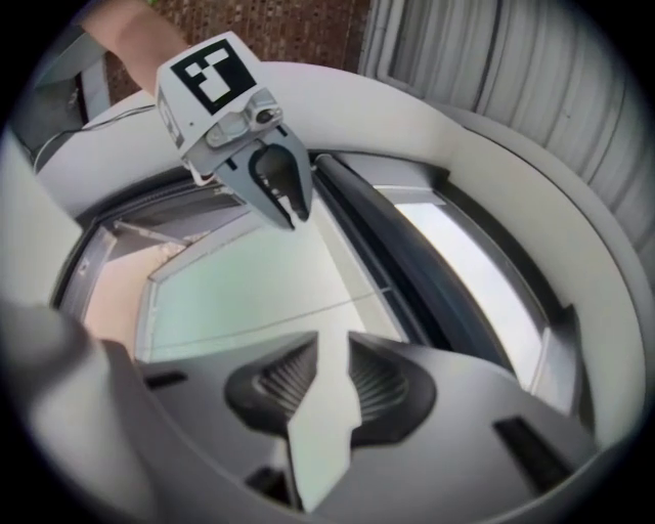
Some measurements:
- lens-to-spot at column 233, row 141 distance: 10.6 centimeters
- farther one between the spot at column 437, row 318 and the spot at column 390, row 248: the spot at column 390, row 248
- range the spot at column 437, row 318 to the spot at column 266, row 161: 26.7 centimeters
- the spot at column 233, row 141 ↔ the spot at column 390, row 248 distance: 21.5 centimeters
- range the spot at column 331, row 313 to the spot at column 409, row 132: 69.5 centimeters
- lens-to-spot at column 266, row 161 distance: 15.9 centimeters
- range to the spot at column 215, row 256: 43.9 centimeters
